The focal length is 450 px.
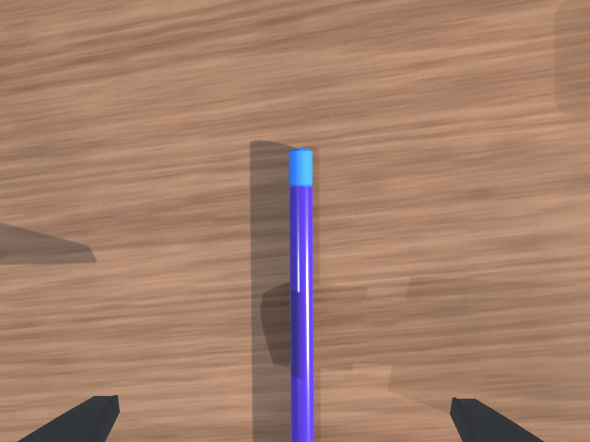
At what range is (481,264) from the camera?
16.9 cm

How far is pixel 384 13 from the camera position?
0.170 m

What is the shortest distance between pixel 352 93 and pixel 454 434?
13.6 cm

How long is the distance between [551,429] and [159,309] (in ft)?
0.517

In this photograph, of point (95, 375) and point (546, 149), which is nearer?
point (546, 149)

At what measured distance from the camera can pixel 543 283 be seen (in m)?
0.167

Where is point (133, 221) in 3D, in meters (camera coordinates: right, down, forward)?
(-0.066, 0.000, 0.183)

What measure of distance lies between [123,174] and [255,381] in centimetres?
9.9

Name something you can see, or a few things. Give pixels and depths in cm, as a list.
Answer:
- pen (301, 295): 16.8 cm

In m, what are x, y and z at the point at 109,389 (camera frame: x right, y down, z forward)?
(-0.077, 0.070, 0.186)

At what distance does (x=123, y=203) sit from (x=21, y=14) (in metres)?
0.090

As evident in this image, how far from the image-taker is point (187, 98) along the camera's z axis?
179mm

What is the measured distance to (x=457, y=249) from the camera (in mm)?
170

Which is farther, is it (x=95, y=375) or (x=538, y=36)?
(x=95, y=375)

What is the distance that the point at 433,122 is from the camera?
0.556 ft

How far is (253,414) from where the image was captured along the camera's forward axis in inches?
7.09

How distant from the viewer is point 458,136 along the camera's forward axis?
169 mm
